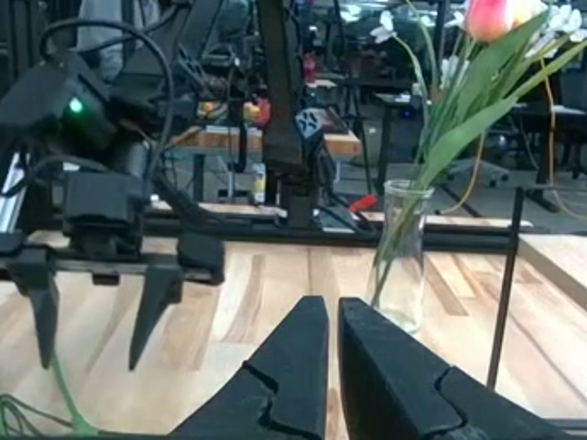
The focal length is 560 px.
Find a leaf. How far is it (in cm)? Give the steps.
Position in the image: (455, 140)
Opposite edges: (418, 175), (500, 101)
Apparent size = sqrt((500 - 418)^2 + (175 - 101)^2) = 110 px
True size: about 9.4 cm
Depth = focal length * true size / apparent size = 560 * 9.4 / 110 = 47.9 cm
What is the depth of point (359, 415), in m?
0.087
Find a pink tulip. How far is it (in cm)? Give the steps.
Position in the image: (489, 21)
Opposite edges: (470, 4), (512, 15)
Apparent size = sqrt((512 - 470)^2 + (15 - 4)^2) = 43 px
True size: about 3.0 cm
Depth = focal length * true size / apparent size = 560 * 3.0 / 43 = 39.1 cm
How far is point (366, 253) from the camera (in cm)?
74.2
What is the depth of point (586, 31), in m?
0.443
